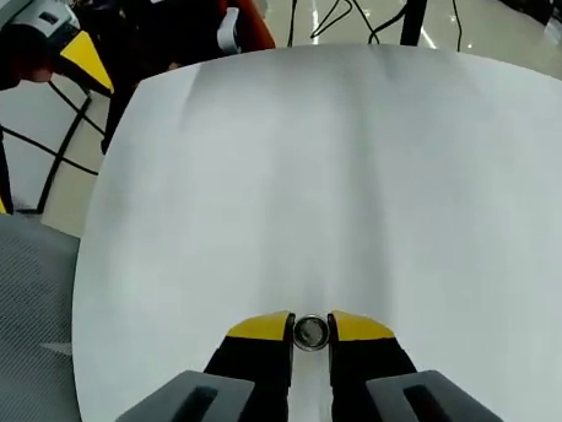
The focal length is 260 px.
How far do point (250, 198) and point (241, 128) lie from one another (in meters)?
0.076

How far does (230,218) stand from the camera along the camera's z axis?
0.199 m

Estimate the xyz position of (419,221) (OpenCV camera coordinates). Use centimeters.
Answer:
(10.2, 0.8, 17.4)

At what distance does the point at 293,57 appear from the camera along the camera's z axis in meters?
0.272

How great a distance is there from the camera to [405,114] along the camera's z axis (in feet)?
0.704

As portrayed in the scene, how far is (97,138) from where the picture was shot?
1490 mm

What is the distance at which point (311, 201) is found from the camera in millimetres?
194

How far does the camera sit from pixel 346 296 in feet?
0.535

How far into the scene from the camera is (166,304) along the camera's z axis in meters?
0.179

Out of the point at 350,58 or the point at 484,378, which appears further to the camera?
the point at 350,58

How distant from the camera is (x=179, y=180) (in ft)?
0.730

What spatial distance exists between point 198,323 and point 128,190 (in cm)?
15.0

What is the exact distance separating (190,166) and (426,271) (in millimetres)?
214

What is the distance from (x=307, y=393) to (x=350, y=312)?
0.064 metres

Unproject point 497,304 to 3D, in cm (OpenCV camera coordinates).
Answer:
(16.0, 7.4, 13.6)

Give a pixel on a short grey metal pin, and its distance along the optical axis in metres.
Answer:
(311, 333), 0.105 metres

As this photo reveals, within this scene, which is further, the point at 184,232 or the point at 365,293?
the point at 184,232

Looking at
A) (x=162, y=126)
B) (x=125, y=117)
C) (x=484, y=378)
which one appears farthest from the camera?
(x=125, y=117)
